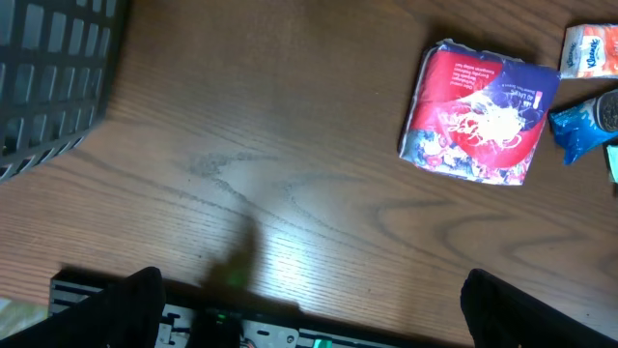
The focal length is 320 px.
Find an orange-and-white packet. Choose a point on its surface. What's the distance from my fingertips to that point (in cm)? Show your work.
Where the fingertips would meet: at (308, 285), depth ≈ 9.5 cm
Orange-and-white packet: at (589, 61), depth ≈ 32.2 cm
Forward = object depth - fingertip depth = 32.2 - 9.5 = 22.7 cm
Right of the fingertips ≈ 28.9 cm
Down from the fingertips ≈ -15.1 cm
Straight-line distance = √(forward² + right² + down²) = √(22.7² + 28.9² + (-15.1)²) = 39.7 cm
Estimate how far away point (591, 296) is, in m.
0.436
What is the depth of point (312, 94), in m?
0.348
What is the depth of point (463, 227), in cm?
39.9
